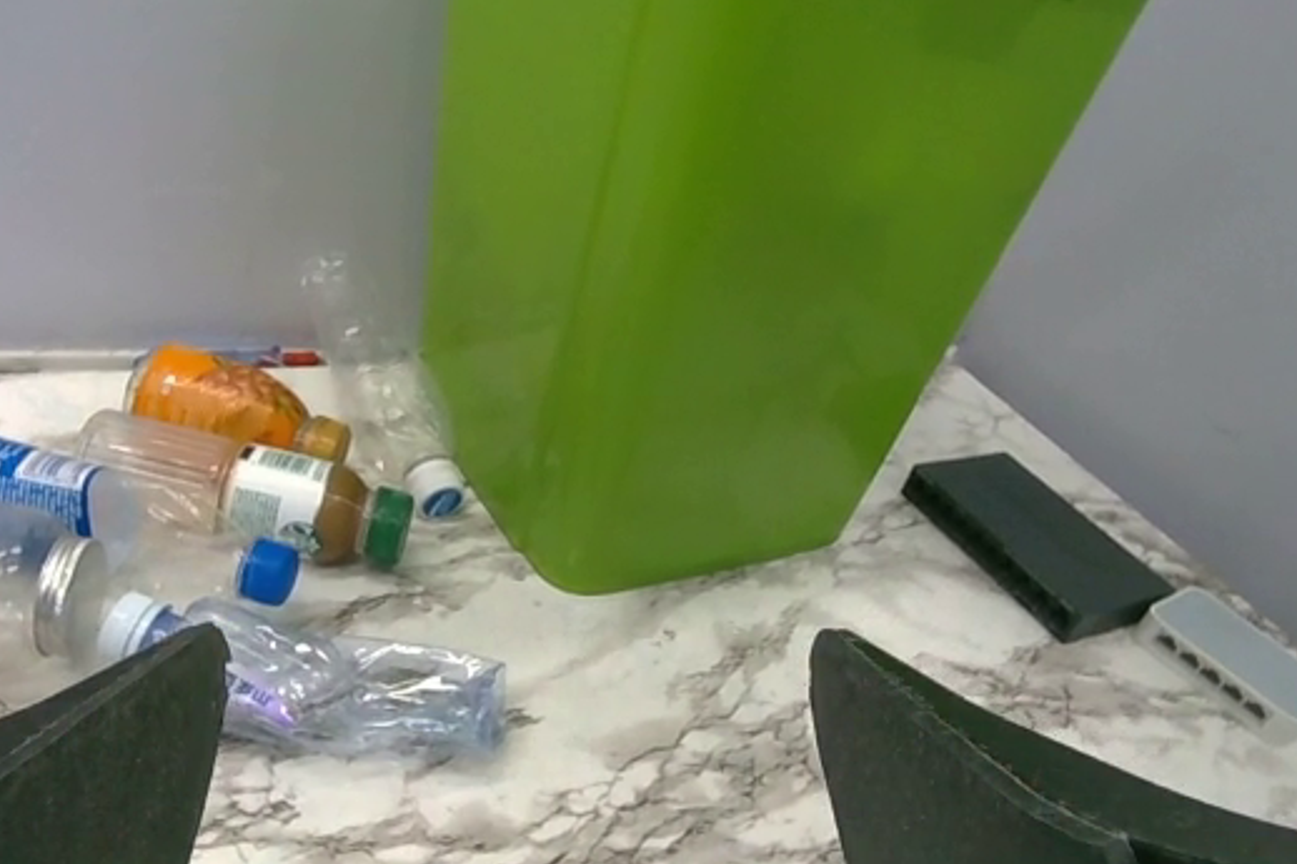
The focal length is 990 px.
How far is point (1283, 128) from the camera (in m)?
0.68
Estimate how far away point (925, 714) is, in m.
0.11
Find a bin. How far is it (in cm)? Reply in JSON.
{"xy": [744, 146], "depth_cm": 39.2}
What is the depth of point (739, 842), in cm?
44.6
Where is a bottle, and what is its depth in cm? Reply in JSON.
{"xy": [199, 479], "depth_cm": 49.6}
